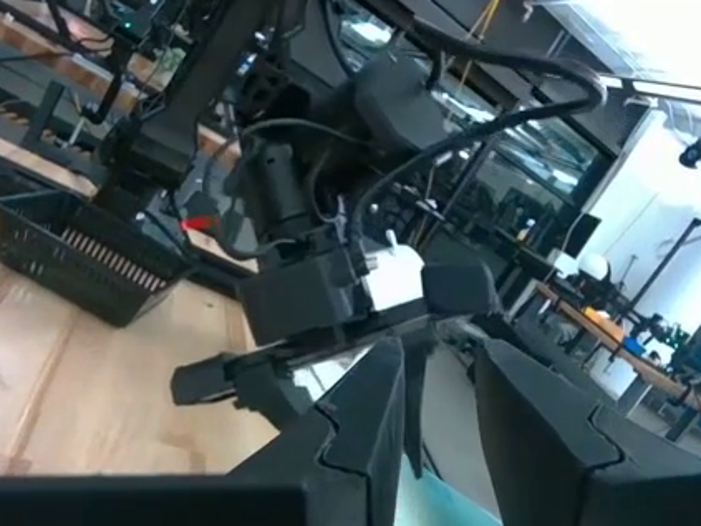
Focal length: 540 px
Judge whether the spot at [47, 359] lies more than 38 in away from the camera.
no
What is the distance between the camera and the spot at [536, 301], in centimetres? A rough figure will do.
359 cm
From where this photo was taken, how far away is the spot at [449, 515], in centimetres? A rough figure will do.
43 cm
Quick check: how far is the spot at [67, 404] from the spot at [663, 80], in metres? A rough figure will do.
4.54 m
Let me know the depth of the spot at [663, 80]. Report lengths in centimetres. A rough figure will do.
385 cm
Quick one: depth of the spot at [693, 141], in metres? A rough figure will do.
4.16 m
